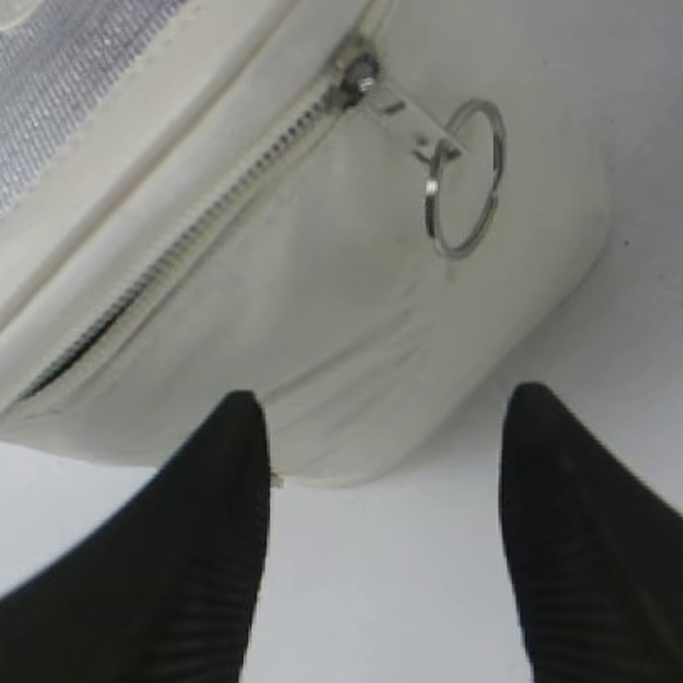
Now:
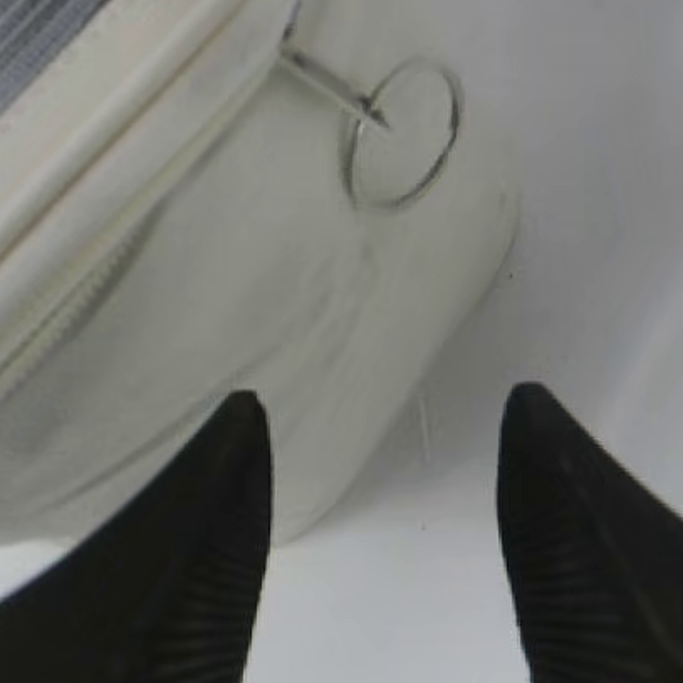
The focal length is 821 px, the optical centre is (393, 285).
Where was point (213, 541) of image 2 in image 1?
on the gripper
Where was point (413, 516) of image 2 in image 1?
hidden
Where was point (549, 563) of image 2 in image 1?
on the gripper
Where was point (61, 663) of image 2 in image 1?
on the gripper
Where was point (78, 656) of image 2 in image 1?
on the gripper
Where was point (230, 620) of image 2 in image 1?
on the gripper
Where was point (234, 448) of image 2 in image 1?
on the gripper
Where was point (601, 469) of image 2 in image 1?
on the gripper
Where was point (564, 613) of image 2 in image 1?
on the gripper
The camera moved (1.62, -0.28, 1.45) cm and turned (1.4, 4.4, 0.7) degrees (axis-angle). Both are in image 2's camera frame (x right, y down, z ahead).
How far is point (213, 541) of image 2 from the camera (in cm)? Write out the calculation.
Match in image 1: it moves with the camera, so can't triangulate
Depth ≈ 8.8 cm
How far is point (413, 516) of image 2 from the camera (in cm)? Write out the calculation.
Match in image 1: hidden, so can't triangulate
Depth ≈ 18.5 cm
